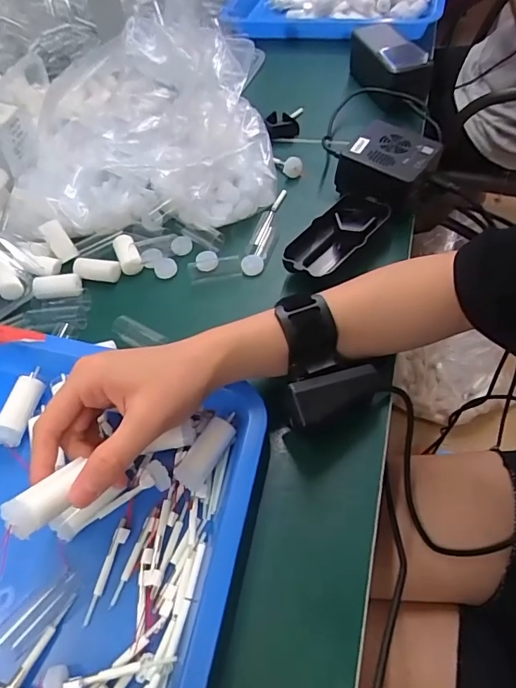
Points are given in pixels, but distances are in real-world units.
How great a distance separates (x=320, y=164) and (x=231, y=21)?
0.369 metres

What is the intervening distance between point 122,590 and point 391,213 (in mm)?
372

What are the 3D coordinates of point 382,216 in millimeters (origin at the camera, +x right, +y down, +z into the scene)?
(117, -120, 428)

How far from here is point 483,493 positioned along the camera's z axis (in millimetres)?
423

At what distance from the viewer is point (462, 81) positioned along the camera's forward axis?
1.067 meters

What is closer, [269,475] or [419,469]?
[269,475]

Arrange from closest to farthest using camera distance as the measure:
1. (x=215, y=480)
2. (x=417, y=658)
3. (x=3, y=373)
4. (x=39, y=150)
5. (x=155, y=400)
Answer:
(x=155, y=400), (x=215, y=480), (x=3, y=373), (x=417, y=658), (x=39, y=150)

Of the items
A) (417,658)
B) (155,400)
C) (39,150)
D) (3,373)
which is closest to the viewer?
(155,400)

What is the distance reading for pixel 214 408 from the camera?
1.094 feet

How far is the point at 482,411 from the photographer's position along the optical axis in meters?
1.023

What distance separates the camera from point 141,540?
0.954 feet

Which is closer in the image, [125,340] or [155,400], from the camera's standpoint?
[155,400]

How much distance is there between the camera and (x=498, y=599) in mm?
407

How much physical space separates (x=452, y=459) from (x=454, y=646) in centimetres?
15.9

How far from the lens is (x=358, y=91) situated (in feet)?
1.829

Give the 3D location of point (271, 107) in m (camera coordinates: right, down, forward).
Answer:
(0.016, -0.291, 0.562)

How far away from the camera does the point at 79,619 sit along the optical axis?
0.269 m

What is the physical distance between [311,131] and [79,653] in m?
0.548

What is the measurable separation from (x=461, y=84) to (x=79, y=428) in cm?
115.2

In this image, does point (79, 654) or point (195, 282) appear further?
point (195, 282)

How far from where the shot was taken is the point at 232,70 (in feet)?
1.541

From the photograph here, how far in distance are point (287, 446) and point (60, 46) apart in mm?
694

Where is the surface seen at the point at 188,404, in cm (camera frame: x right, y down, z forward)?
(-4.1, 3.6, 26.9)
